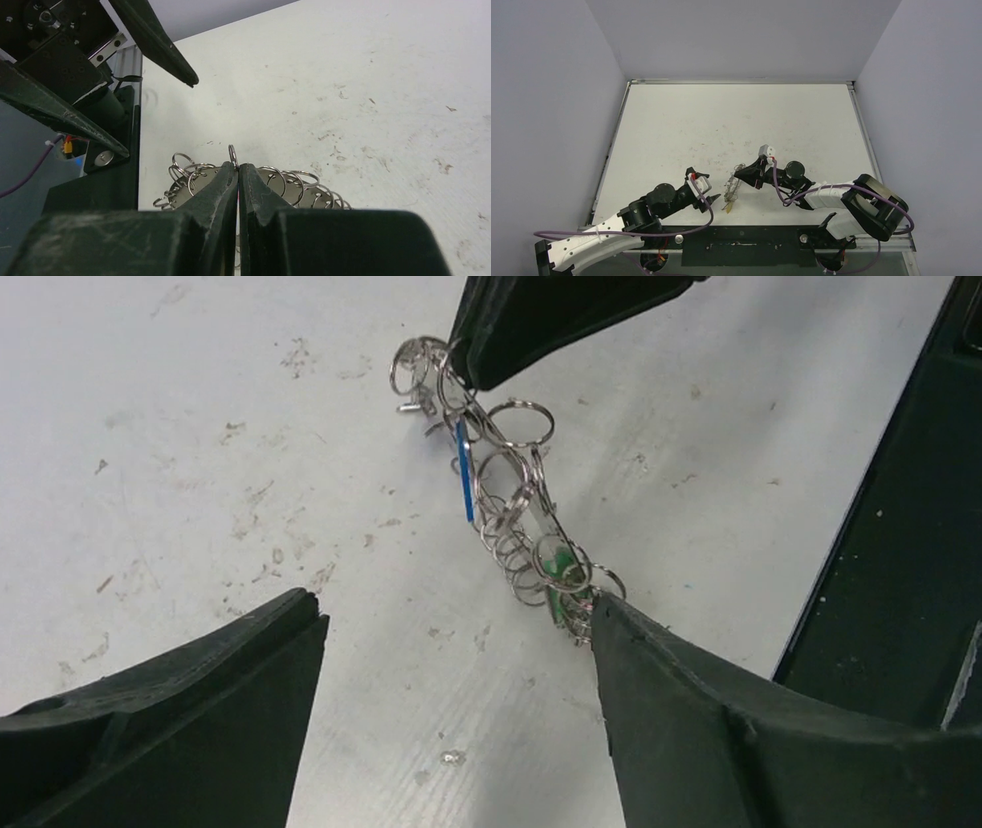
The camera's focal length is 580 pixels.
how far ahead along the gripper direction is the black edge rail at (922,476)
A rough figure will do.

131 mm

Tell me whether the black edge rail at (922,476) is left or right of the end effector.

Right

